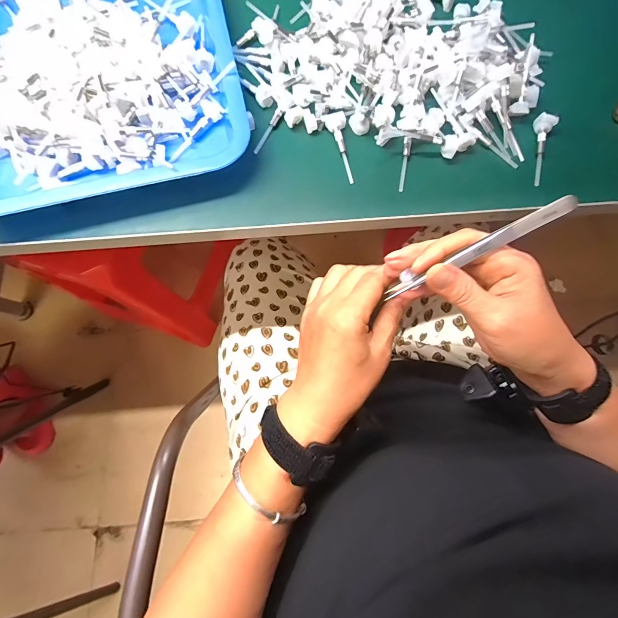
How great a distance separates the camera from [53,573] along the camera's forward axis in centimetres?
96.2

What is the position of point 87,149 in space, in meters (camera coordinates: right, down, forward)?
(-0.186, -0.137, 0.288)

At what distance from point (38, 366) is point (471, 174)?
4.345ft

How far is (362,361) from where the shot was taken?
246mm

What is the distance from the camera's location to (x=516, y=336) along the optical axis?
8.46 inches

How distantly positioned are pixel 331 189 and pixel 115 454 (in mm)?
1022

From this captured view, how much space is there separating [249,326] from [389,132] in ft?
1.06

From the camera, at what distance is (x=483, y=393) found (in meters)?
0.28

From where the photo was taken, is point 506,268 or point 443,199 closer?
point 506,268

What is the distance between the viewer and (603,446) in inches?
10.01

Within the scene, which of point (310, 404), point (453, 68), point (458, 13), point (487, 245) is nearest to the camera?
point (487, 245)

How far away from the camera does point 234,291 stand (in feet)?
1.79

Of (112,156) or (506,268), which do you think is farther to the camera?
(112,156)

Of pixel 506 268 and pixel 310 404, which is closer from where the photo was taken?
pixel 506 268

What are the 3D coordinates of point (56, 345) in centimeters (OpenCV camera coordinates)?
(-81.0, 10.8, 115.7)

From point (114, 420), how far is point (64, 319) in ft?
1.38

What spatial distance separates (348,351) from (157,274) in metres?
0.82

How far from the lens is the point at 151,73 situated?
305mm

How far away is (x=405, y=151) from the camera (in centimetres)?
29.3

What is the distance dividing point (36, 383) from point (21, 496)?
0.31 meters

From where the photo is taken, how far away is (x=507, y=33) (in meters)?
0.29

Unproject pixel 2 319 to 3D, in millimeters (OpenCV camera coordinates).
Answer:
(-915, 23, 1083)

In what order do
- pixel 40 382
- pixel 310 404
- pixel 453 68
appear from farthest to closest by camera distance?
pixel 40 382
pixel 453 68
pixel 310 404
